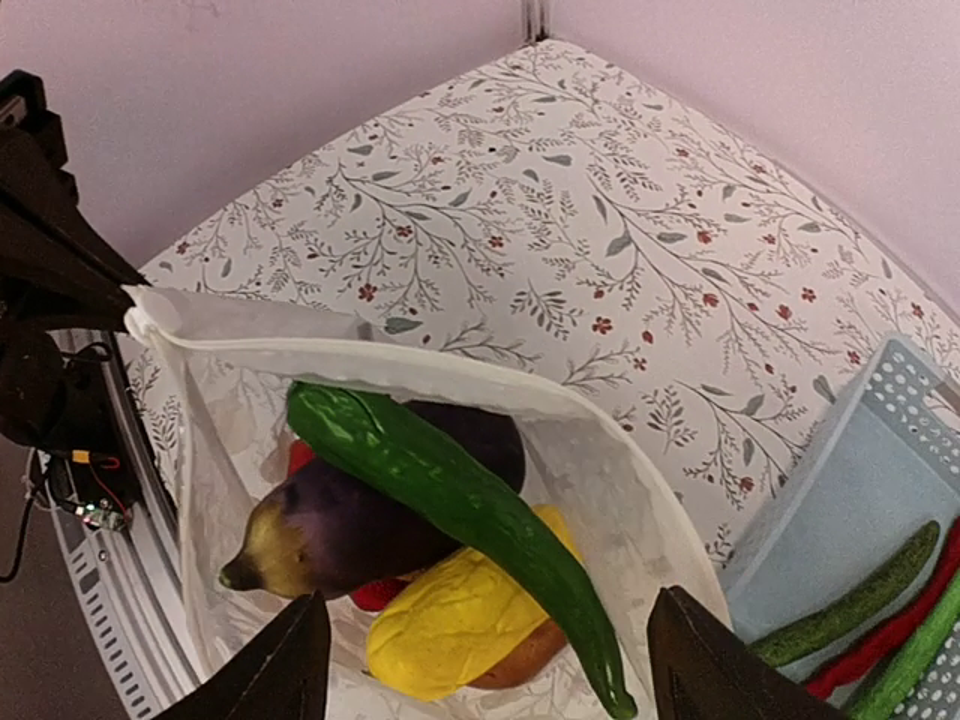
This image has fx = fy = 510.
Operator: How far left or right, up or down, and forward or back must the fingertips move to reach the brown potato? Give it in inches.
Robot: 0.6 inches to the right / 4.8 inches down / 2.3 inches forward
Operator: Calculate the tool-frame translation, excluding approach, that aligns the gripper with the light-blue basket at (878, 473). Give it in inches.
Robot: 12.9 inches to the right / 5.5 inches down
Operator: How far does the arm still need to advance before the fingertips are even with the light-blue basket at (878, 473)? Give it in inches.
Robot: 7.6 inches
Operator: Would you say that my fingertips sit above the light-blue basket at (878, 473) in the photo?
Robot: No
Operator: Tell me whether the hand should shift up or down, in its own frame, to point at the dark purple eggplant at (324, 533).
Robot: Down
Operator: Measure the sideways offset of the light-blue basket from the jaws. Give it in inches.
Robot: 12.9 inches to the right
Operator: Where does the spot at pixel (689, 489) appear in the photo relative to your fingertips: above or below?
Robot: Above
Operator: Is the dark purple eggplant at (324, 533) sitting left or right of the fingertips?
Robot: Left
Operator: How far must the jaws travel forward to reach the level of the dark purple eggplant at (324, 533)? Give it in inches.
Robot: 2.5 inches
